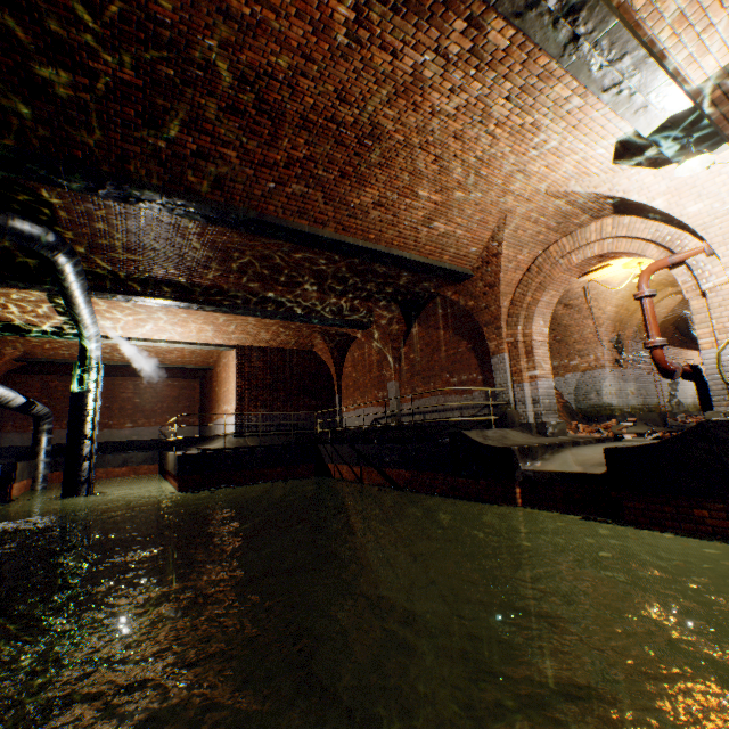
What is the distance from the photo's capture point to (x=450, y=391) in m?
11.7

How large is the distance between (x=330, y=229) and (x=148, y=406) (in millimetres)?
20203

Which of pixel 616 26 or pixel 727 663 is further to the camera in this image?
pixel 727 663

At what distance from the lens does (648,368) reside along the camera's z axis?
14.4 meters

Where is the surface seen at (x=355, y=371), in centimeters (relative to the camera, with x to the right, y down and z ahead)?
(-40, 34, 1688)

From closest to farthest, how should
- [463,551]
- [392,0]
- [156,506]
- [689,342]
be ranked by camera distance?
1. [392,0]
2. [463,551]
3. [689,342]
4. [156,506]

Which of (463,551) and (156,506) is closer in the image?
(463,551)

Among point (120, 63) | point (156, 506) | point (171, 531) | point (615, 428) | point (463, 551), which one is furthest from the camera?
point (156, 506)

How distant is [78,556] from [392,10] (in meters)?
16.1

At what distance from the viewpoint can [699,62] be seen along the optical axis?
437cm

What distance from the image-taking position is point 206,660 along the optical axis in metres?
9.39

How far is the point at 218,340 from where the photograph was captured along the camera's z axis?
602 inches

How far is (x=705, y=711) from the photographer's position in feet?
15.1

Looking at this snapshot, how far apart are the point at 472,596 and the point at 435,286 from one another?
7802 millimetres

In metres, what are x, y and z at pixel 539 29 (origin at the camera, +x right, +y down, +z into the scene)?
(1.79, -3.43, 3.72)

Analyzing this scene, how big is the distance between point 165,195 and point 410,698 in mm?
10401

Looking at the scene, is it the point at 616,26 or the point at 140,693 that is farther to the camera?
the point at 140,693

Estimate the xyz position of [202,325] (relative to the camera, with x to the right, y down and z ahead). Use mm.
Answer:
(-6217, -1505, 13961)

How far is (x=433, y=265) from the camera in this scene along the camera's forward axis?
29.5 ft

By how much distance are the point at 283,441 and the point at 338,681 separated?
873 cm

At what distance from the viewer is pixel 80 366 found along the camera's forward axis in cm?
1298

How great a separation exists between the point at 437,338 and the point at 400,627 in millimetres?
8289

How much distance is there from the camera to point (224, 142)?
541cm
